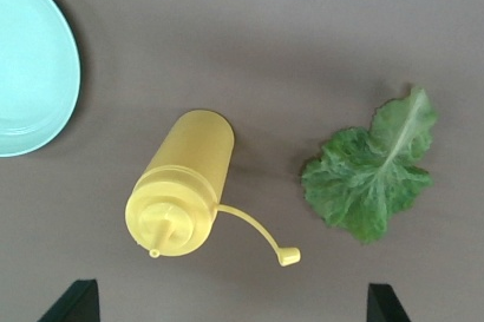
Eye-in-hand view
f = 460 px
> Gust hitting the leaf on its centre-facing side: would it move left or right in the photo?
right
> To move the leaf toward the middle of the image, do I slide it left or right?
left
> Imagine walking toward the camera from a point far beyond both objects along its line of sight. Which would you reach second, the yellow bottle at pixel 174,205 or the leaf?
the yellow bottle
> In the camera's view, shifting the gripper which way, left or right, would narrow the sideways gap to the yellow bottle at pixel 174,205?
left
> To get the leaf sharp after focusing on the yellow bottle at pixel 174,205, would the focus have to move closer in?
no
